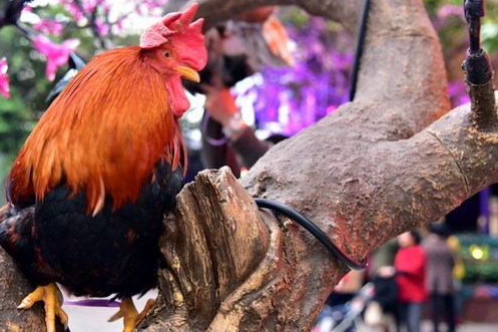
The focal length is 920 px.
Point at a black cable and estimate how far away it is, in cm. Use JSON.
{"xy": [313, 231], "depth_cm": 105.8}
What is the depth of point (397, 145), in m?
1.169
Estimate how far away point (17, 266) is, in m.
1.031
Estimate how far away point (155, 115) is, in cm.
99.9
